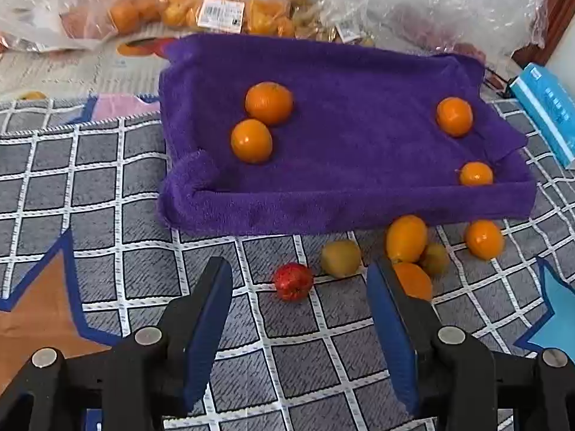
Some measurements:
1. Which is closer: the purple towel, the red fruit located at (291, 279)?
red fruit
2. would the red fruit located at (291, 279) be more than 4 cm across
Nope
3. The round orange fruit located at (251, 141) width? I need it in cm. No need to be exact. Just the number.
3
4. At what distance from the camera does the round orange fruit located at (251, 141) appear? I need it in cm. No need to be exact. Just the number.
27
